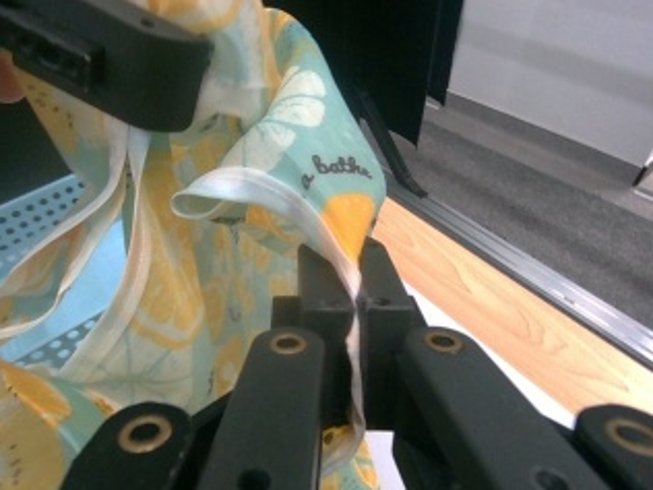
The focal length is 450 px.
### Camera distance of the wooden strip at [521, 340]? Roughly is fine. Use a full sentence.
The depth of the wooden strip at [521, 340] is 44 centimeters.

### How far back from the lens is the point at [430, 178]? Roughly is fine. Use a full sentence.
In this image, the depth of the point at [430, 178] is roughly 161 centimeters.

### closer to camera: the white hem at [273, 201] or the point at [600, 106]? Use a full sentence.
Looking at the white hem at [273, 201] and the point at [600, 106], the camera sits closer to the white hem at [273, 201].

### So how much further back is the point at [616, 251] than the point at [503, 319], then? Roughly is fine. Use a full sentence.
The point at [616, 251] is farther from the camera than the point at [503, 319] by 88 centimeters.

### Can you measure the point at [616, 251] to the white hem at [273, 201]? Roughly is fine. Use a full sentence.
The vector from the point at [616, 251] to the white hem at [273, 201] has a length of 150 centimeters.

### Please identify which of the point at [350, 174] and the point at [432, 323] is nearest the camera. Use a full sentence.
Depth-wise, of the point at [350, 174] and the point at [432, 323], the nearer is the point at [350, 174].

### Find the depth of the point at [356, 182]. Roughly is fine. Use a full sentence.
The point at [356, 182] is at a depth of 11 centimeters.

